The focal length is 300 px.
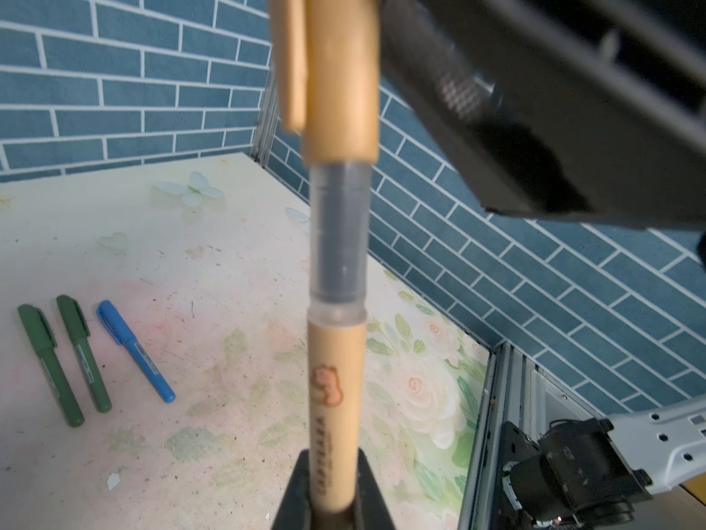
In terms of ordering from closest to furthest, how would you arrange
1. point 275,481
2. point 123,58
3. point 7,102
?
point 275,481 → point 7,102 → point 123,58

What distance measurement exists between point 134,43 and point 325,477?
58.8cm

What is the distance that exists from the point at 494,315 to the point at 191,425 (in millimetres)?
606

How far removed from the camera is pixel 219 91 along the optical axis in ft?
1.935

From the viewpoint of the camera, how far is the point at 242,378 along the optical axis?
1.114ft

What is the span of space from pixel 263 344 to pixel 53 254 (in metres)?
0.275

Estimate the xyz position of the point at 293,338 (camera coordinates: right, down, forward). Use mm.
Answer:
(-87, 101, 414)

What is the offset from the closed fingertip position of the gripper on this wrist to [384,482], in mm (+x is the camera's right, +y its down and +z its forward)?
(44, 179, 243)

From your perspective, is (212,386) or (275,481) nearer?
(275,481)

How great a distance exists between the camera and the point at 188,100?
0.545 metres

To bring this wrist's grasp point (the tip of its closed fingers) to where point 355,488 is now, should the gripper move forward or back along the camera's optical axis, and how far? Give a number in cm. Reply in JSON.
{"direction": "back", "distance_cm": 2.0}

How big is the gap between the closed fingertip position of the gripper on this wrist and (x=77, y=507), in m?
0.270

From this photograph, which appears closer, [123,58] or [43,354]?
[43,354]

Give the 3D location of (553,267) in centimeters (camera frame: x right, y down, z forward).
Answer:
(36.8, 0.9, 58.4)

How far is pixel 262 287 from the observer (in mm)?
454

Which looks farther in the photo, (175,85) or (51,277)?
(175,85)

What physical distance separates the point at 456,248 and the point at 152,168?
612mm

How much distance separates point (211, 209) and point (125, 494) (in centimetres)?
41.4

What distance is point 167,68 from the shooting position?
19.09 inches

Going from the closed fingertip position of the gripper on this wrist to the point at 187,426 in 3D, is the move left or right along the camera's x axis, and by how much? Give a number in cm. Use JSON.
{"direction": "left", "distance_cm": 16.1}

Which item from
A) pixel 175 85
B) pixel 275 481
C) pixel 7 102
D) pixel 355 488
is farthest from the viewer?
pixel 175 85

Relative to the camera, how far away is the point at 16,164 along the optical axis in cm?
38.0

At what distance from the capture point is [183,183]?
0.540 meters

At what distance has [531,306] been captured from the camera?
2.046ft

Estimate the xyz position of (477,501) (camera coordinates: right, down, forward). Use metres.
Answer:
(0.159, 0.285, 0.374)

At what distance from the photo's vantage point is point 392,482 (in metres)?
0.339

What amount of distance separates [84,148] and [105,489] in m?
0.458
